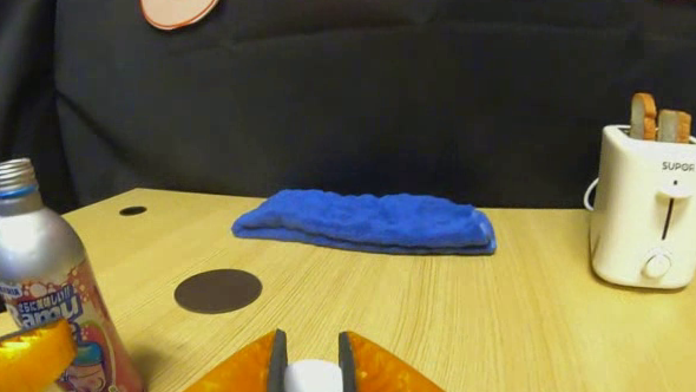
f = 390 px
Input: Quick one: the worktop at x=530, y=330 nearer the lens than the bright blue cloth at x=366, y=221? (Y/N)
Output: Y
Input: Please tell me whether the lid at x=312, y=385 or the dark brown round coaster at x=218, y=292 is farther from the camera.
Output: The dark brown round coaster, by depth.
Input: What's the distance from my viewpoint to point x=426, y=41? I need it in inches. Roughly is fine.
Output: Close to 19 in.
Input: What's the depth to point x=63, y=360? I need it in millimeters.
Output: Close to 127 mm.
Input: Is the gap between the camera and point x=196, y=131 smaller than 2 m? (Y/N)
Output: Y
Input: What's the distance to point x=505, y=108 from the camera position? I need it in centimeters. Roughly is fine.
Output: Maybe 50 cm.
